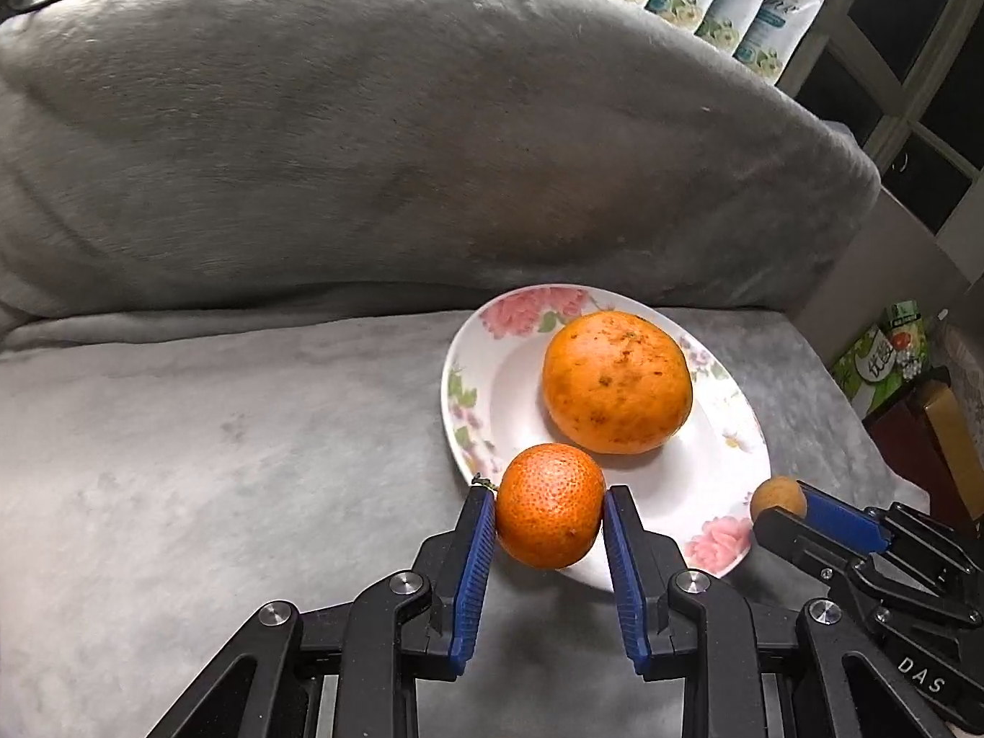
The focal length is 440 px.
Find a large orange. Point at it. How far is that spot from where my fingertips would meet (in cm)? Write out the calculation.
Where the fingertips would meet: at (548, 499), depth ≈ 13.1 cm
Large orange: at (615, 378), depth ≈ 18.7 cm
Forward = object depth − fingertip depth = 18.7 − 13.1 = 5.6 cm
Right of the fingertips ≈ 2.9 cm
Down from the fingertips ≈ -3.7 cm
Straight-line distance = √(forward² + right² + down²) = √(5.6² + 2.9² + (-3.7)²) = 7.3 cm
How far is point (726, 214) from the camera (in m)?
0.282
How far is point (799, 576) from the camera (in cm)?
21.5
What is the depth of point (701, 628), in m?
0.066
